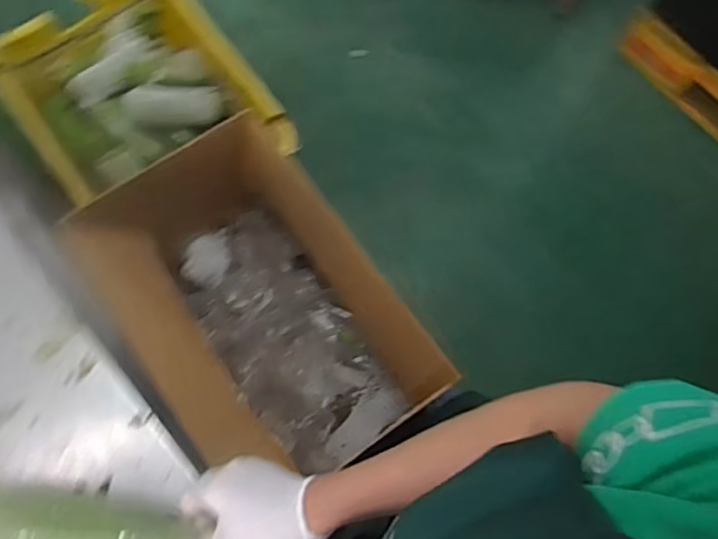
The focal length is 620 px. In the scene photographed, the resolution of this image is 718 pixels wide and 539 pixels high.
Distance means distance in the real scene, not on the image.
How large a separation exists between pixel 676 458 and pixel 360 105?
4.485ft

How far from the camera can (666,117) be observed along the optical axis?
4.880ft

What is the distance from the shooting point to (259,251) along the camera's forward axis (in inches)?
46.51

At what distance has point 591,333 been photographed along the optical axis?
140.0 centimetres

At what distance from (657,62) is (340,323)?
98.7 centimetres

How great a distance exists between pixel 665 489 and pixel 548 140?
1.364 m

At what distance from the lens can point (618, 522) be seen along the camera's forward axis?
0.250m

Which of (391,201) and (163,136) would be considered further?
(391,201)

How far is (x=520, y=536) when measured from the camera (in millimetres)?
282

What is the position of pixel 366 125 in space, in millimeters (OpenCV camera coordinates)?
(19, -353, 1525)

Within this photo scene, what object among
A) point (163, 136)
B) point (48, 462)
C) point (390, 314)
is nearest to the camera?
point (48, 462)

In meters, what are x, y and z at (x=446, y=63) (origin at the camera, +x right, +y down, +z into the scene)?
(0.219, -0.513, 1.551)

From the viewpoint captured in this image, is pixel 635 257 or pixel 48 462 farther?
pixel 635 257

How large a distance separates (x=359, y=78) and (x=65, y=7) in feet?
2.443

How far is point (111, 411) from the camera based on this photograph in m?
0.582

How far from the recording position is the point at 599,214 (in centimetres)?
147.3

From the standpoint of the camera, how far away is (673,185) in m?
1.461

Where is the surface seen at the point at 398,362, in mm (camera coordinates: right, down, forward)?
(60, 141, 937)

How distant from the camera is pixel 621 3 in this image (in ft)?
4.633

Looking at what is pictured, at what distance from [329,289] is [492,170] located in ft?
2.066

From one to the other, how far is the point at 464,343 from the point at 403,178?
0.425m

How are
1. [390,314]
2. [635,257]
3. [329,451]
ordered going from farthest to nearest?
1. [635,257]
2. [329,451]
3. [390,314]

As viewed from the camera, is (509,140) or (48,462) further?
(509,140)
